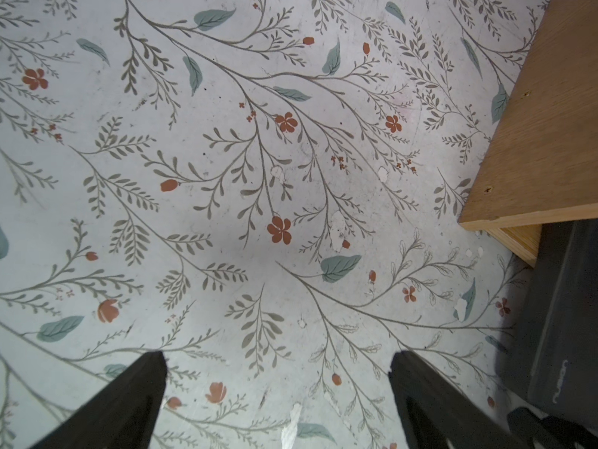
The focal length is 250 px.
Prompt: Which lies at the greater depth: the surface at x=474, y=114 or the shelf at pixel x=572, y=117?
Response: the surface at x=474, y=114

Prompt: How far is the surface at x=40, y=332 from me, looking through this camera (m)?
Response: ~0.13 m

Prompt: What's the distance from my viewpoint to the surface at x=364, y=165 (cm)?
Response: ~20 cm

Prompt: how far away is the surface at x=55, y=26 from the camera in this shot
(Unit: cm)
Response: ~15 cm

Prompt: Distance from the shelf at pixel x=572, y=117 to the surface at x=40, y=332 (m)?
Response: ~0.35 m

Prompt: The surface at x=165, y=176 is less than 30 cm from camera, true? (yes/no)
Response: yes

